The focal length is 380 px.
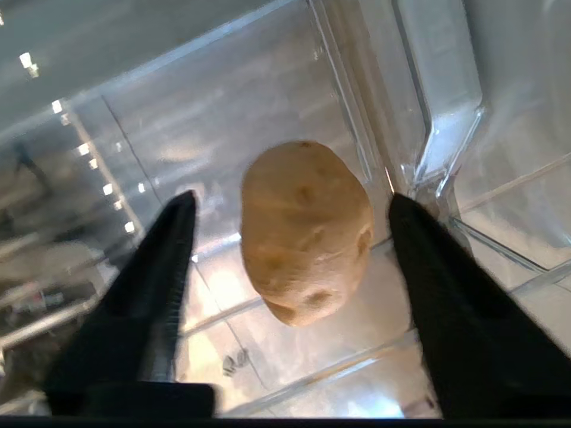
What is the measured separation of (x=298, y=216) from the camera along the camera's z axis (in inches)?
6.40

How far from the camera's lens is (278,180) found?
167mm

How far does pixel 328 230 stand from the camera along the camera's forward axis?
6.40 inches

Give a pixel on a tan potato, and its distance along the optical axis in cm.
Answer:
[306, 230], 16.2 cm

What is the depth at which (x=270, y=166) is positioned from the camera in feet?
0.562

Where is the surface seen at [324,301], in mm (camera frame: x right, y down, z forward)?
(18, 41, 180)

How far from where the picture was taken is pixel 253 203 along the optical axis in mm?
171

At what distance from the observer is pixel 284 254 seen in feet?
0.546

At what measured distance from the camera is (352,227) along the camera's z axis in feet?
0.547

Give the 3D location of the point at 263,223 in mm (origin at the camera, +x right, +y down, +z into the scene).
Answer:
(-10, 4, 169)

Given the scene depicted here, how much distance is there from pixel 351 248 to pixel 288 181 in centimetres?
4.0

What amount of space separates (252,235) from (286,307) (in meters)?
0.038

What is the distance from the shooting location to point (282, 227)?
0.165m
